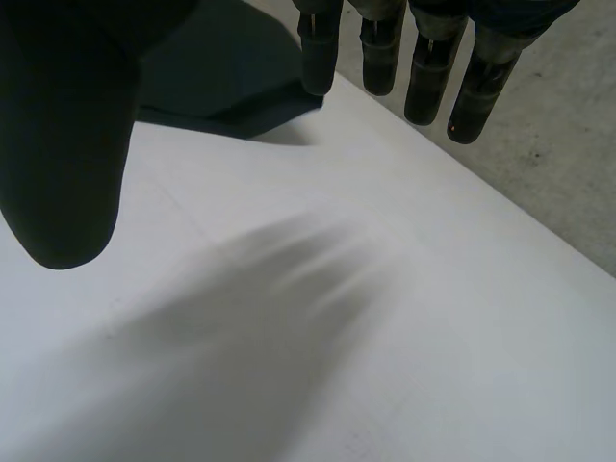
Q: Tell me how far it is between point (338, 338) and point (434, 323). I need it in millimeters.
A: Around 84 millimeters.
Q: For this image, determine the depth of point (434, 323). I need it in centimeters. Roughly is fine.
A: The camera is 26 centimeters from point (434, 323).
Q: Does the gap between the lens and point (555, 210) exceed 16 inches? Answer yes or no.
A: Yes.
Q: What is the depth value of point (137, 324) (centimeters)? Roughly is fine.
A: The depth is 17 centimeters.
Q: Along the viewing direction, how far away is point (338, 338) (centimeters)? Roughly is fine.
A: Somewhere near 21 centimeters.
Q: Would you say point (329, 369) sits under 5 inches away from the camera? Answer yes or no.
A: No.
